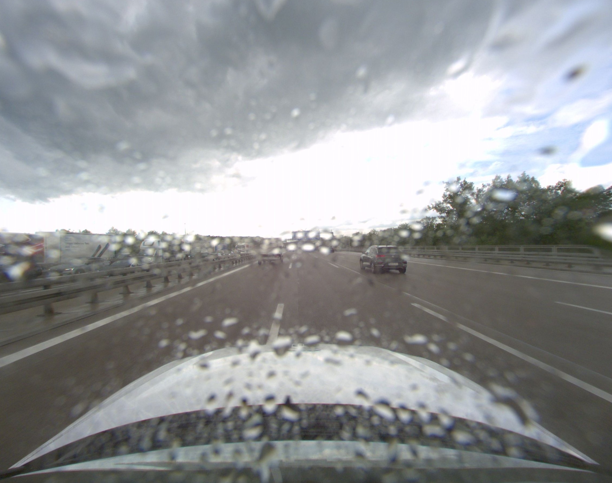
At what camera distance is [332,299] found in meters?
7.50

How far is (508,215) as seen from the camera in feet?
139

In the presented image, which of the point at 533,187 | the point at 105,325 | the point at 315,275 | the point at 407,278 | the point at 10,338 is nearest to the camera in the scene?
the point at 10,338

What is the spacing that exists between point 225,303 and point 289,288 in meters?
2.95

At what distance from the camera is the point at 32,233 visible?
73.0 ft

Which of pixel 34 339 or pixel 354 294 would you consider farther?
pixel 354 294

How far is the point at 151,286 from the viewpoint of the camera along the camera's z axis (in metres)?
9.50

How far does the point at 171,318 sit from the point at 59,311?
280cm

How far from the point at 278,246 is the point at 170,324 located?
17.5 metres

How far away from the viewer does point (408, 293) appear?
827 centimetres

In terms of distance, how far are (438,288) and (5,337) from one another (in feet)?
35.4

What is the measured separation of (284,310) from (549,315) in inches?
221

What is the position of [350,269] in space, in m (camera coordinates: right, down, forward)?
(2.71, 1.77, 16.48)

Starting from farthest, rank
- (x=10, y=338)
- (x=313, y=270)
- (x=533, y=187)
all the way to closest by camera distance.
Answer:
(x=533, y=187), (x=313, y=270), (x=10, y=338)

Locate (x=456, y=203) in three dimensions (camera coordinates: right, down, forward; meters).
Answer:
(22.82, -5.64, 40.94)

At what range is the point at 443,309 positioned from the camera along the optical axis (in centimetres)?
617

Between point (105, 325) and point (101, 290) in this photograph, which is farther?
point (101, 290)

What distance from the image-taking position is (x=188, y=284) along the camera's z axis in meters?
10.8

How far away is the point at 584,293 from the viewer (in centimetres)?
812

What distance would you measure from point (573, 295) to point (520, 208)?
50.3 metres

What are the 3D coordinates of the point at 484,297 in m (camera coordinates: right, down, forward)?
(5.04, 1.58, 7.64)

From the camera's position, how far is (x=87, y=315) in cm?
565

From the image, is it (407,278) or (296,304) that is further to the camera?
(407,278)
